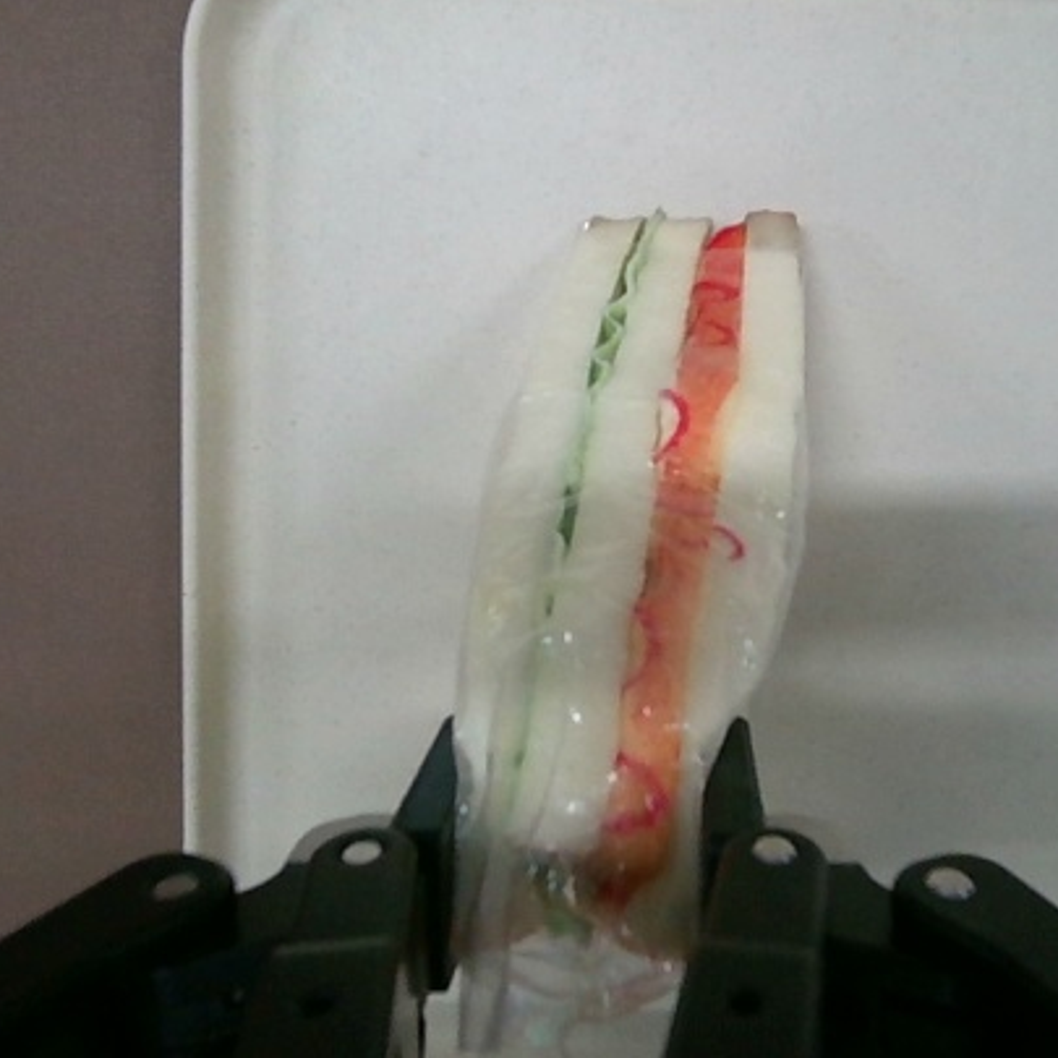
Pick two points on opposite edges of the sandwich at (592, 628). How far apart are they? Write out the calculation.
True size ~ 4.5 cm
Endpoints: (469, 611), (772, 654)
Apparent size = sqrt((772 - 469)**2 + (654 - 611)**2) = 306 px
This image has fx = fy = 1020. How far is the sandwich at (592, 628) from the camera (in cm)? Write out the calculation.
Distance = focal length * true size / apparent size = 1020 * 4.5 / 306 = 15.0 cm
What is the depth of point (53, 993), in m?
0.09
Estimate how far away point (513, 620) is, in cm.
14.6
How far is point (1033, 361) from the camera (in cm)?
22.7
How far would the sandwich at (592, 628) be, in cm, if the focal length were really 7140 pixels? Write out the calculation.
Distance = focal length * true size / apparent size = 7140 * 4.5 / 306 = 105.0 cm
